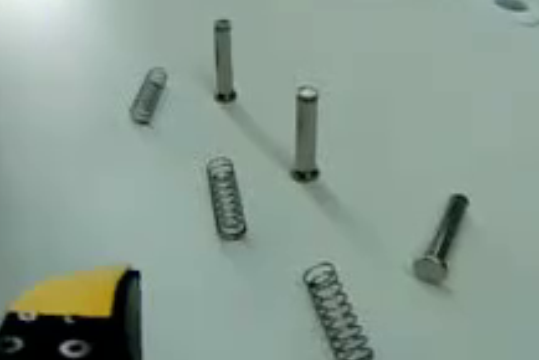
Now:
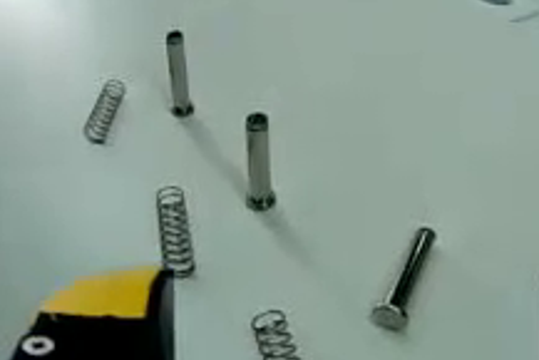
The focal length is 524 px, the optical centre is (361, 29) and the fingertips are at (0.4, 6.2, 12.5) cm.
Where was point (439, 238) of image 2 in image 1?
[470, 205]
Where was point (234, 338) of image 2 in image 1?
[286, 293]
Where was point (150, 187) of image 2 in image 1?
[198, 160]
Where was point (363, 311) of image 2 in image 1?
[406, 267]
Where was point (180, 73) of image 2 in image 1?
[225, 60]
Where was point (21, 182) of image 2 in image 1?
[66, 158]
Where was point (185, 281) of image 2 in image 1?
[235, 244]
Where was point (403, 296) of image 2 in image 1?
[443, 251]
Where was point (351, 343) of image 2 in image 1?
[394, 299]
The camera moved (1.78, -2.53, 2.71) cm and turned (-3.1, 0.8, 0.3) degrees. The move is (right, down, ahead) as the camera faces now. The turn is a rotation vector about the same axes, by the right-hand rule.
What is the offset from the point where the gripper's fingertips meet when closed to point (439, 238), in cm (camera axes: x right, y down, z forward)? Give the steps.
In image 1: (470, 205)
Lens distortion: noticeable, but triangulation still works here
Without the rotation = (470, 205) rotated by (3.1, -0.8, -0.3) degrees = (461, 173)
Disparity in y = 173 - 238 = -65 px
Pixels from centre = 173 - 29 = 144 px
Depth = (focal length * move down - pixels from centre * move ahead) / disparity = (524 * (-2.53) - 144 * 2.71) / (-65) = (-1325.72 - 390.24) / (-65) = -1715.96 / (-65) = 26.4 cm
Right of the camera ≈ 4.2 cm
Down from the camera ≈ 11.3 cm
Offset = (right, down, depth) - fingertips = (4.2, 11.3, 26.4) - (0.4, 6.2, 12.5) = (3.8, 5.1, 13.9) cm
Between the fingers? no
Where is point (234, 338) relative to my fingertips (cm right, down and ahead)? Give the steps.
In image 1: (286, 293)
Lens distortion: too large to triangulate
Estimated depth ≈ 19.6 cm
Right of the camera ≈ -5.6 cm
Down from the camera ≈ 13.6 cm
Offset = (right, down, depth) - fingertips = (-5.6, 13.6, 19.6) - (0.4, 6.2, 12.5) = (-6.0, 7.4, 7.1) cm
Between the fingers? no
